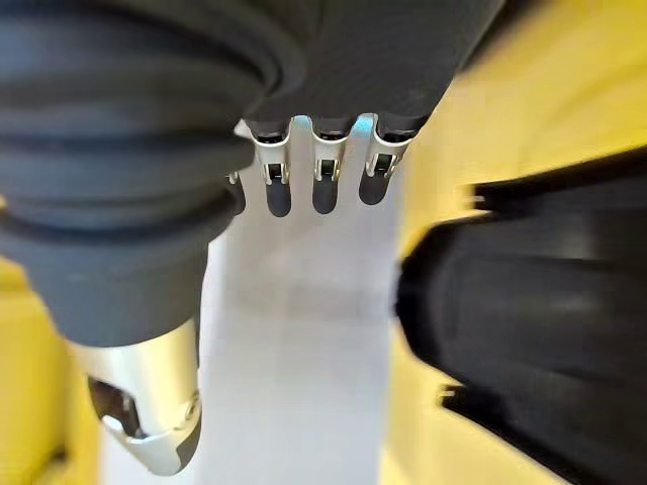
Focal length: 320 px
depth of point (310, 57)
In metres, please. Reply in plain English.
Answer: I'd say 0.070 meters.
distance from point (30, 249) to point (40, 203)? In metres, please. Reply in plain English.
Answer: Around 0.009 meters.
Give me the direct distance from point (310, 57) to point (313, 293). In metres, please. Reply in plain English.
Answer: Just about 0.606 meters.
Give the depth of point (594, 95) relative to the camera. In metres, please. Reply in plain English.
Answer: Point (594, 95) sits about 0.275 meters away.
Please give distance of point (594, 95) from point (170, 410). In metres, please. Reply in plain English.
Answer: It comes to 0.390 meters.
